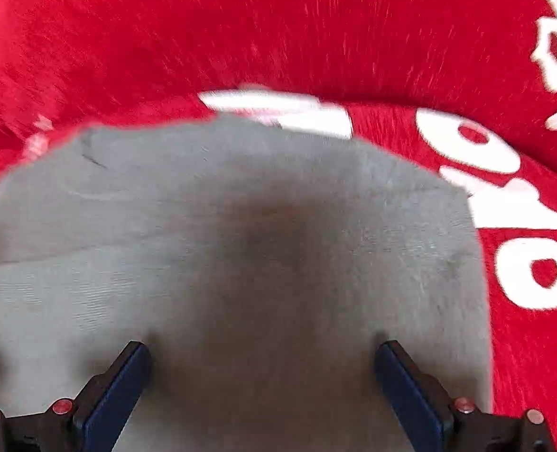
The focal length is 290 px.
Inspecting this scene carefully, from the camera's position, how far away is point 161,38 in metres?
0.176

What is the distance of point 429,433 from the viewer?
59mm

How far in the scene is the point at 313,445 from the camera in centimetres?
8.8

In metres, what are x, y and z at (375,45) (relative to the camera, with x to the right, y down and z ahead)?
(0.072, -0.134, 0.175)

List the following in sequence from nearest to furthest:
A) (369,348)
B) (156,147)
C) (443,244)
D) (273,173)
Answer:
(369,348)
(443,244)
(273,173)
(156,147)

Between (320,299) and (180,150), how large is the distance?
0.139 m

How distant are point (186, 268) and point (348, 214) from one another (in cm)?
8.3

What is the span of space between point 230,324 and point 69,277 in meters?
0.093

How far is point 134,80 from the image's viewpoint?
0.207m

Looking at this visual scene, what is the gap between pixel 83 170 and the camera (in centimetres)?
18.6

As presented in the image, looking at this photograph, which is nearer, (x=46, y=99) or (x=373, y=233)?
(x=373, y=233)

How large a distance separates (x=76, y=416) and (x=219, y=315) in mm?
73

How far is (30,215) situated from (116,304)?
11.7 cm

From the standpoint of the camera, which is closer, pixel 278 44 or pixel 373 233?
pixel 373 233

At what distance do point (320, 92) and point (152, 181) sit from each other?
0.148 m

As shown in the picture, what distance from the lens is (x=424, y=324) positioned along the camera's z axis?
0.112m

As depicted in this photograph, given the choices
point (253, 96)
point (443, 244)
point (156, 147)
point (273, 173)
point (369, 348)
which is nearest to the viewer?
point (369, 348)

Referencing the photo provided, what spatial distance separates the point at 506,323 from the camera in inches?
4.65

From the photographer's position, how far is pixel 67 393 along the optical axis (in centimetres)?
9.1

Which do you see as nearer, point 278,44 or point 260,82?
point 278,44

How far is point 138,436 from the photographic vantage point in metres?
0.086

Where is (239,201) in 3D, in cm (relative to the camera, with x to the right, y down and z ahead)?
(-2.1, -1.3, 15.4)

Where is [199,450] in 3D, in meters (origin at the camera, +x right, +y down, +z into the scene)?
(-0.030, 0.086, 0.085)
